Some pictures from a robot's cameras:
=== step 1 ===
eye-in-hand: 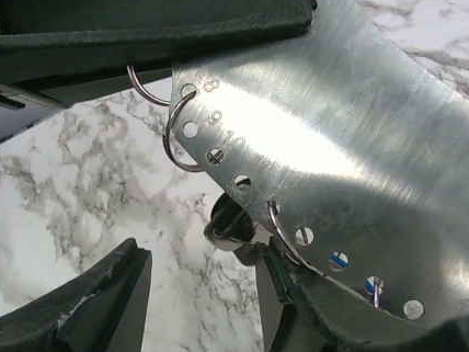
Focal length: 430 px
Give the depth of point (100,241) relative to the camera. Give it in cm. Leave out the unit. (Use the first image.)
39.4
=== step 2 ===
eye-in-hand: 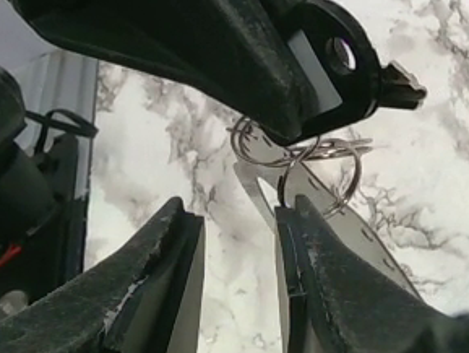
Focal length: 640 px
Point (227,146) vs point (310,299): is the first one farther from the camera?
yes
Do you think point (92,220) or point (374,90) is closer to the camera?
point (374,90)
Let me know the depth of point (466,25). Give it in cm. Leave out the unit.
47.0
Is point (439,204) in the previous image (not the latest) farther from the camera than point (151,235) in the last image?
no
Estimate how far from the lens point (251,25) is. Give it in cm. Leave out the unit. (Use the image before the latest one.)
9.9
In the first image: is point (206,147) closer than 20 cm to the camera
yes
